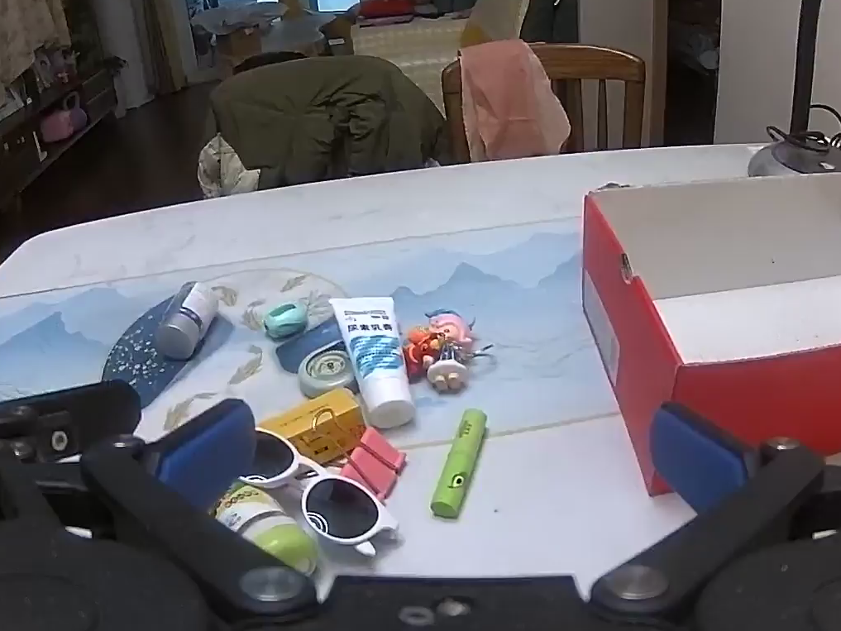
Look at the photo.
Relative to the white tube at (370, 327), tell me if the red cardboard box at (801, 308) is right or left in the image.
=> Right
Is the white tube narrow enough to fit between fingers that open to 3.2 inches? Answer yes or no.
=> Yes
